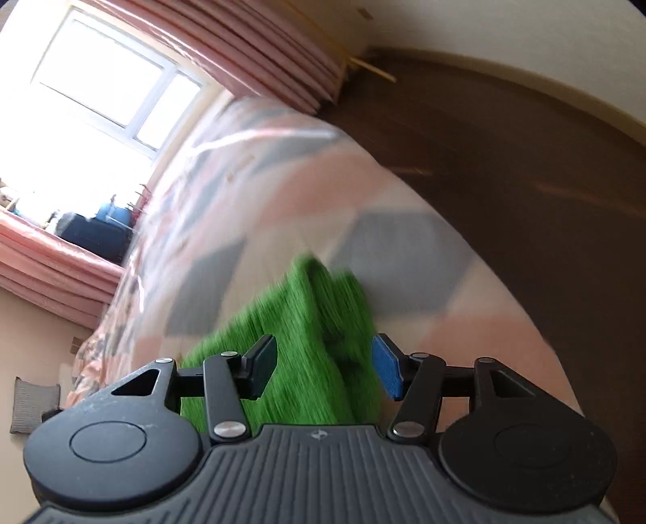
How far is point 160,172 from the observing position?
87.95 inches

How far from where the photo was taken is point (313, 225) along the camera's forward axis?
1.000 ft

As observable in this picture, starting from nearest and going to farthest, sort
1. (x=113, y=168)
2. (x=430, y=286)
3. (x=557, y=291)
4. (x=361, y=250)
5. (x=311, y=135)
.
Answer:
(x=430, y=286), (x=361, y=250), (x=311, y=135), (x=557, y=291), (x=113, y=168)

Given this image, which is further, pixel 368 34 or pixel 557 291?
pixel 368 34

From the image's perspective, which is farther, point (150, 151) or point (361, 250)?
point (150, 151)

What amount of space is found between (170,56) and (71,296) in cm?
207.6

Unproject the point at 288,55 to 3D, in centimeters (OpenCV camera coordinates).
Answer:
(-17.8, -117.6, 130.6)

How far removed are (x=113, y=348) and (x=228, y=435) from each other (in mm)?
1267

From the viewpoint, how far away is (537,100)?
2.330ft

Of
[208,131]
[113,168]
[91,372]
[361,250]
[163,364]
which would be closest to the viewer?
[163,364]

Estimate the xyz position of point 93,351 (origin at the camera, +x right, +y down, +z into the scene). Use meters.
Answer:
(-1.274, 0.439, 1.276)

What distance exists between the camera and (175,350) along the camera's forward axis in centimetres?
41.3

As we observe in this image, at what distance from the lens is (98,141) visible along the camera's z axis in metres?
1.894

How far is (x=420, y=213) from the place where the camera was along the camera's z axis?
0.253 meters

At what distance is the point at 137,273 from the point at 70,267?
1.226 meters

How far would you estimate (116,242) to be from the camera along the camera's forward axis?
2008 millimetres

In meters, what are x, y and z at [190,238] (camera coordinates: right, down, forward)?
(-0.235, -0.062, 0.501)

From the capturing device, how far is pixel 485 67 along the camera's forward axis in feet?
2.844

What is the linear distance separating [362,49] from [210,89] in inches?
49.71

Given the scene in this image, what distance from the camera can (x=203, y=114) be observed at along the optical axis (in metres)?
2.057

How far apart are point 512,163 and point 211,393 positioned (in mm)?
987

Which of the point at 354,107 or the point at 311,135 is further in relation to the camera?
the point at 354,107

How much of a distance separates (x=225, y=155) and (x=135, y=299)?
646mm
